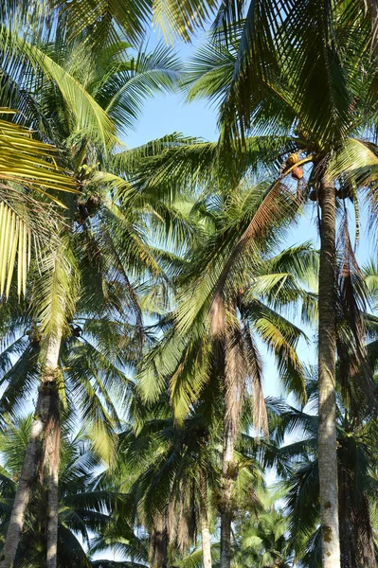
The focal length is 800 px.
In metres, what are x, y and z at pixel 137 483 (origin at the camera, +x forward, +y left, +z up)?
(23.05, 1.47, -5.73)

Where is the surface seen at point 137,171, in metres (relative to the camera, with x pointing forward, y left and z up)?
(12.91, 0.82, 1.81)

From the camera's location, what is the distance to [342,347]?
11445 millimetres

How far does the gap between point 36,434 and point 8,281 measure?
12132 mm

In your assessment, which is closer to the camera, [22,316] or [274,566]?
[22,316]

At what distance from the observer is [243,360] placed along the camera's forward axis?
1609 centimetres

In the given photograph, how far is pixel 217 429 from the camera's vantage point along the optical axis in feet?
60.5

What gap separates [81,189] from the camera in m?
14.0

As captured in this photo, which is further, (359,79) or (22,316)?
(22,316)

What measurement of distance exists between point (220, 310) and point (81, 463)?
18.6 m

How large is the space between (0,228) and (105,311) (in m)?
12.2

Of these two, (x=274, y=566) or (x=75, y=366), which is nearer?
(x=75, y=366)

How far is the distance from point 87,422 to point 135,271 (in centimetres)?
516

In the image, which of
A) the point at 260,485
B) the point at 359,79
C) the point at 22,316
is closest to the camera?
the point at 359,79

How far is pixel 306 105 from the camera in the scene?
27.9ft

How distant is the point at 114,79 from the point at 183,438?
865 cm

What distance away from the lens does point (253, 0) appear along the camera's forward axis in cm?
700

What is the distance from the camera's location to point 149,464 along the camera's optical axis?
23109mm

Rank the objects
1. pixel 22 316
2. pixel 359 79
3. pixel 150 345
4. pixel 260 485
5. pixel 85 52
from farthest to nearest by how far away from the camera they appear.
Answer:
1. pixel 260 485
2. pixel 150 345
3. pixel 22 316
4. pixel 359 79
5. pixel 85 52

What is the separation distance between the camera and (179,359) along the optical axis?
17.4 m

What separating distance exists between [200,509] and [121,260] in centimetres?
791

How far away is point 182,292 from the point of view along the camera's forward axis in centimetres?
1238

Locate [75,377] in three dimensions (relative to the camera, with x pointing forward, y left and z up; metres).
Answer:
(18.89, 2.68, -2.20)
